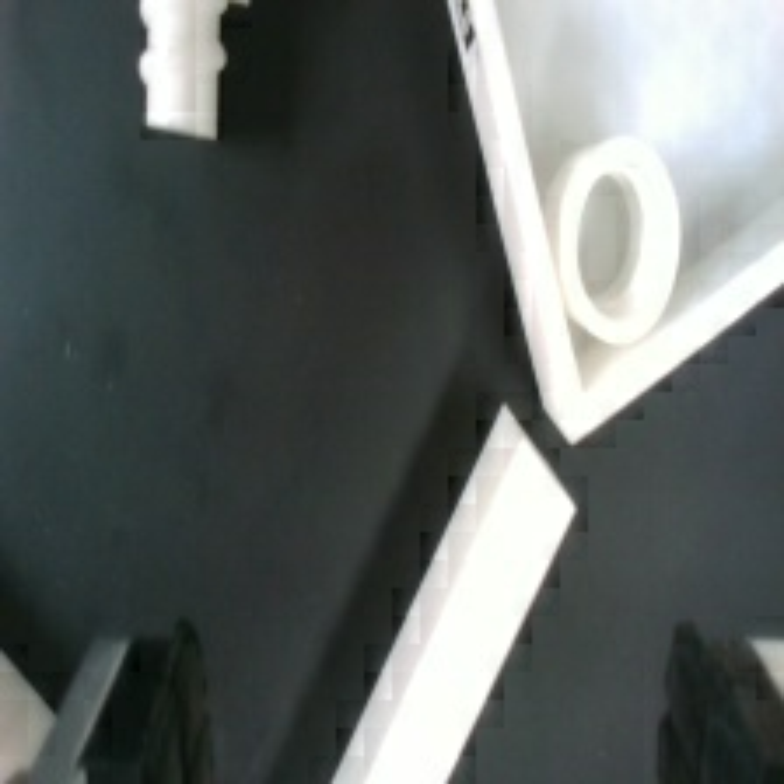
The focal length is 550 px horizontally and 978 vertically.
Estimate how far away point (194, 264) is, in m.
0.185
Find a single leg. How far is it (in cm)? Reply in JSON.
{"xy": [183, 64], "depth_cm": 16.1}
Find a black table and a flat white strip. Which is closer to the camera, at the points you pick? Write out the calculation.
Black table: pixel (246, 421), depth ~ 19.1 cm
Flat white strip: pixel (491, 579), depth ~ 16.8 cm
Comparison: 16.8 < 19.1
Closer to the camera: flat white strip
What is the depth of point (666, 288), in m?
0.159
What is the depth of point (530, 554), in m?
0.167
